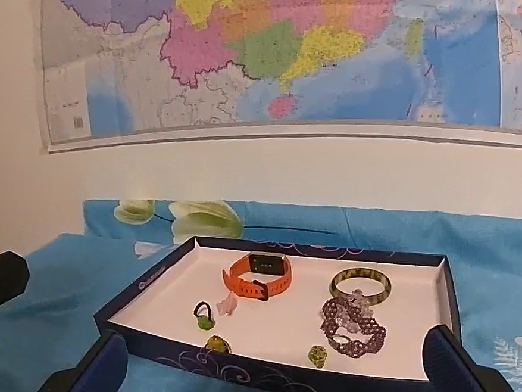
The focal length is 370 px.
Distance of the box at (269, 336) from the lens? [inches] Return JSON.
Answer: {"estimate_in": 12.0}
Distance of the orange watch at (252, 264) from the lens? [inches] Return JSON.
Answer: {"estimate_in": 15.9}
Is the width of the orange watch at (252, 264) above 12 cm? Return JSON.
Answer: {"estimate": false}
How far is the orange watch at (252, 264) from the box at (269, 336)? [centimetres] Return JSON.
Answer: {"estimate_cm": 11.5}
